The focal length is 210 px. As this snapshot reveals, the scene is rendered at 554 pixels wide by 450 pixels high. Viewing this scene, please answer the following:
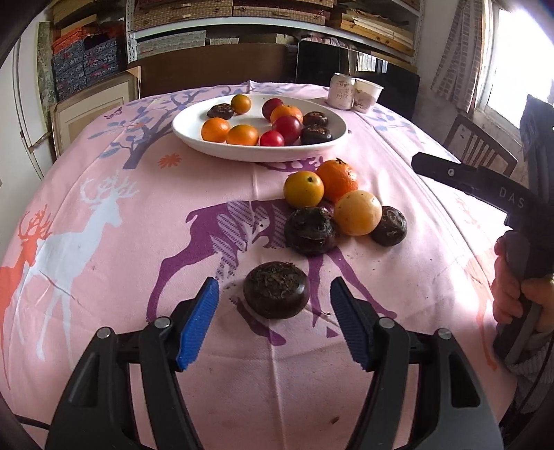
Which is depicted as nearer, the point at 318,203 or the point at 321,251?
the point at 321,251

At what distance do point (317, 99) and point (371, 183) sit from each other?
373 mm

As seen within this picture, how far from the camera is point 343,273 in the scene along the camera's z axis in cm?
15.8

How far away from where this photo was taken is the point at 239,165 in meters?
0.238

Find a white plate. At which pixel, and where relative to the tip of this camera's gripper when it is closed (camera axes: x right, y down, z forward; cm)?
(242, 152), offset (-3.1, -11.1, 7.2)

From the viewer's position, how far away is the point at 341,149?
294mm

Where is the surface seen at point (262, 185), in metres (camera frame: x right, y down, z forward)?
(-0.011, -0.045, 0.218)

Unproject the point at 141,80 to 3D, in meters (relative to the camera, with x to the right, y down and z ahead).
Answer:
(-0.709, -0.794, 0.768)

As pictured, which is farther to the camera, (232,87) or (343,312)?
(232,87)

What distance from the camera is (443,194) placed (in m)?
0.248

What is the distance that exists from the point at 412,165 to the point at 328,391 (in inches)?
6.87

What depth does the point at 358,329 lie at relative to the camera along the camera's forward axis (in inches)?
2.90

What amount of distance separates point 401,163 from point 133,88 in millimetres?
1212

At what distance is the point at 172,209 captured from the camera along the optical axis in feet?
0.609

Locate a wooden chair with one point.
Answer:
(481,146)

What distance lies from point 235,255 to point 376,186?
7.50 inches

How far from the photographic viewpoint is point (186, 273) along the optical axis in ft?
0.479

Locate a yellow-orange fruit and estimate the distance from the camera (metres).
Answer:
(303, 188), 0.176 metres

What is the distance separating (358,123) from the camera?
0.388 m

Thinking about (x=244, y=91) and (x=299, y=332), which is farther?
(x=244, y=91)
